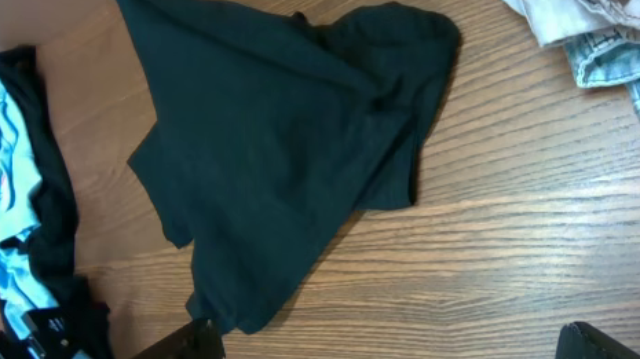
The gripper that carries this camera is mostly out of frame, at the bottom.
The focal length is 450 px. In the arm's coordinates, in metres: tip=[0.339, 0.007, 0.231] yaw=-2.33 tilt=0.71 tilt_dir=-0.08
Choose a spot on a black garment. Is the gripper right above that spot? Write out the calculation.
Black garment: pixel (296, 102)
Spot straight below the gripper: (557, 265)
Error right in the picture ≈ -0.209 m
Error up in the picture ≈ 0.134 m
Picture right, in the arm's axes = (cos(yaw), sin(yaw)) = (cos(-2.33), sin(-2.33)) = (-0.688, -0.725)
Picture up, in the arm's axes = (-sin(yaw), cos(yaw)) = (0.725, -0.688)
Move = error right × picture right + error up × picture up = -0.209 × (-0.688, -0.725) + 0.134 × (0.725, -0.688) = (0.241, 0.059) m
New position = tip + move = (0.339, 0.007) + (0.241, 0.059) = (0.580, 0.066) m
Distance to move = √(0.241² + 0.059²) = 0.248 m
Lined up (within 0.02 m)? 0.248 ≥ 0.02, so no
